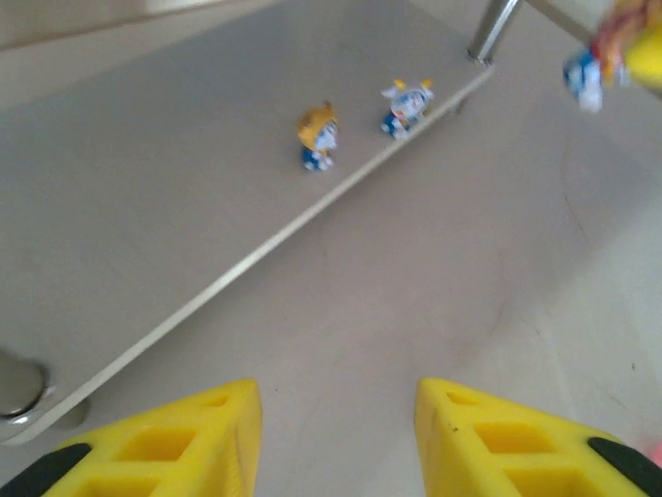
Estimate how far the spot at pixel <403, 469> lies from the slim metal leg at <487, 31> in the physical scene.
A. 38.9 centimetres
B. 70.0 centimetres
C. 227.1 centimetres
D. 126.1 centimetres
A
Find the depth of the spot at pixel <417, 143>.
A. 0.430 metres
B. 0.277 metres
A
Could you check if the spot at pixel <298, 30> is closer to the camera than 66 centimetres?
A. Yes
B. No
A
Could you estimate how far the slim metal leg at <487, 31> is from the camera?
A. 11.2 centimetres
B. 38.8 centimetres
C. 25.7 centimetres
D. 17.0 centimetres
B
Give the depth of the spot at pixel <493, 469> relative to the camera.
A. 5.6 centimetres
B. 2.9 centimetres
A
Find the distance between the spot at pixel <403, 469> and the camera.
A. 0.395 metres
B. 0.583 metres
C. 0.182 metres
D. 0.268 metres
D
